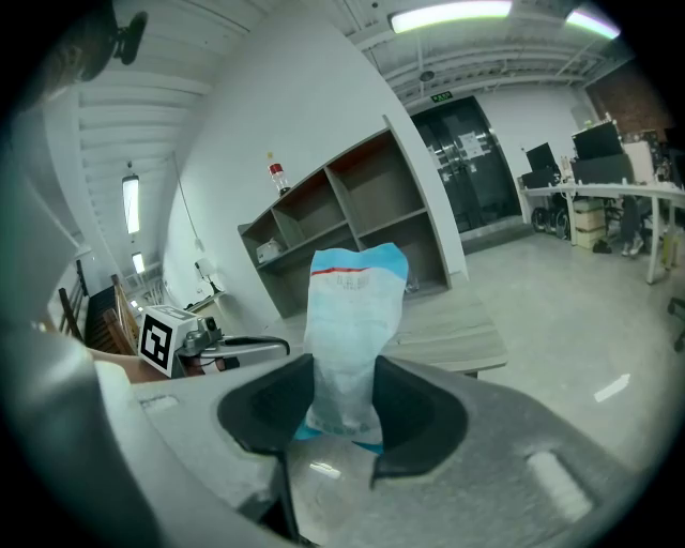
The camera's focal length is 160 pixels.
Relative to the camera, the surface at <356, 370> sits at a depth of 95 mm.
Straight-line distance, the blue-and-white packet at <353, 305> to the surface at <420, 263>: 598 mm.
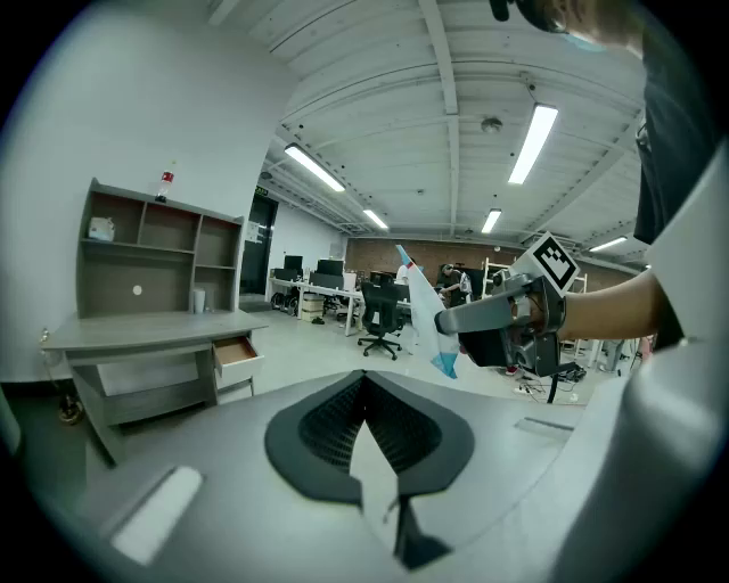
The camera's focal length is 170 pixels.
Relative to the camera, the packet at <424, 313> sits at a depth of 199 mm.
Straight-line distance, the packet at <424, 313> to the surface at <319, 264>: 3273 mm.
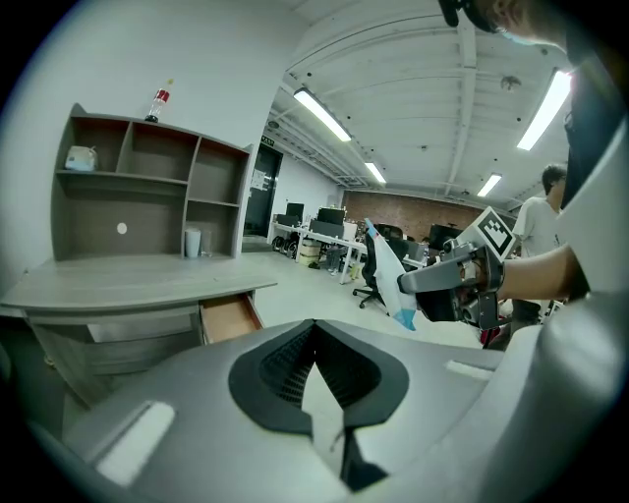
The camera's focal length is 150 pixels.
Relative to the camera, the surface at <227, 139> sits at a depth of 622 mm.
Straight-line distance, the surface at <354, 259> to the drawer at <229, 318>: 2878 mm.
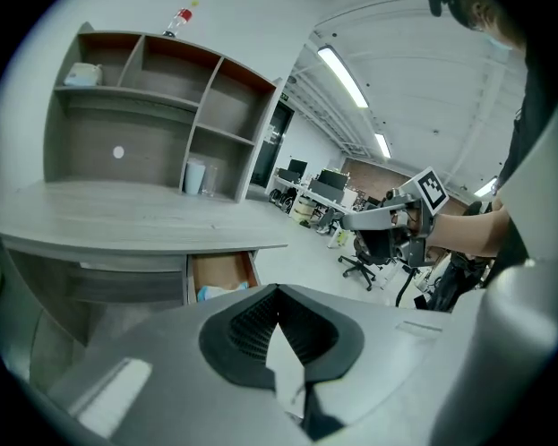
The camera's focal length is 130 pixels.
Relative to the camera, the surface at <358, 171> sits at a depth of 4347 mm.
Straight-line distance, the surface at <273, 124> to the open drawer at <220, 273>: 3840 mm.
